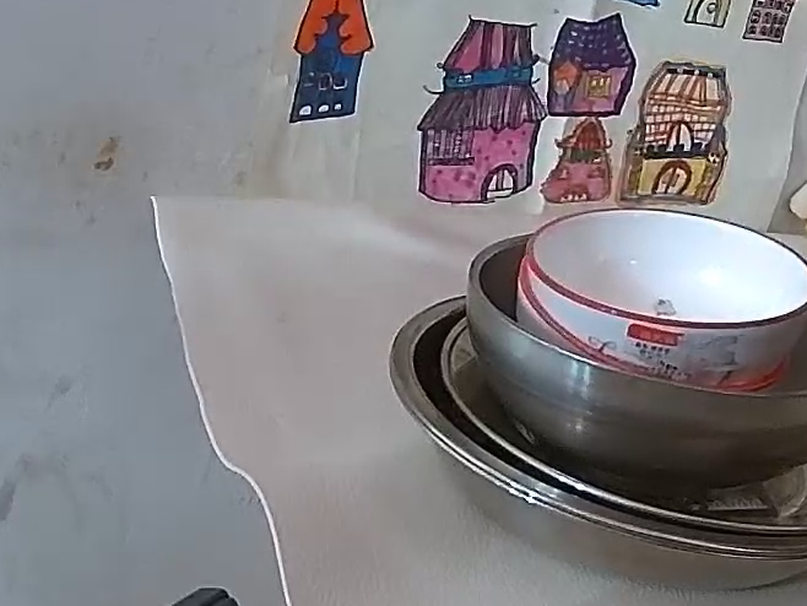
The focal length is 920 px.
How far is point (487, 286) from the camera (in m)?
0.264
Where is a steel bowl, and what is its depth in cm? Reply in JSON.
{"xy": [642, 431], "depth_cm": 23.2}
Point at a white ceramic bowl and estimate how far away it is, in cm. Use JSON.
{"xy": [683, 325], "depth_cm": 23.4}
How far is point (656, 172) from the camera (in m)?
0.595
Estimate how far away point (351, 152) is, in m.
0.500
